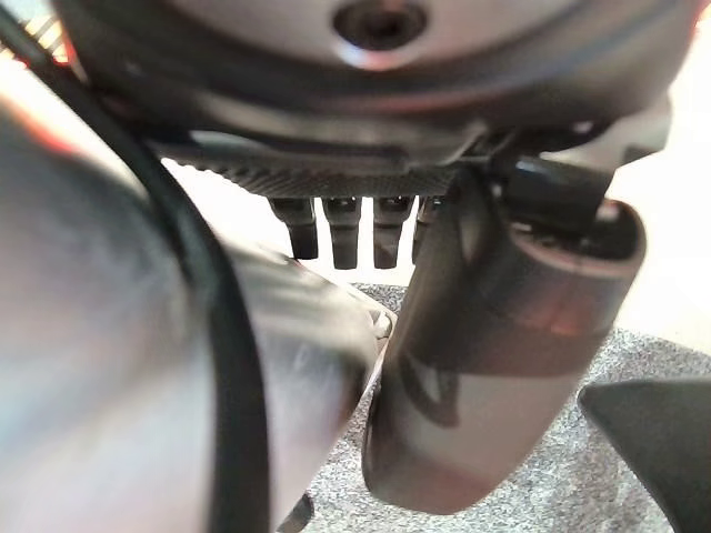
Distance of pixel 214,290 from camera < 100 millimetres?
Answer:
Yes
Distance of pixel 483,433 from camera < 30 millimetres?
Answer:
No
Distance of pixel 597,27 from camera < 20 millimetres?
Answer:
No
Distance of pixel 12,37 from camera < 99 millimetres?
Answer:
Yes
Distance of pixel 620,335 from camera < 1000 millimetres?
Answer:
Yes
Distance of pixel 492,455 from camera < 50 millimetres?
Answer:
No
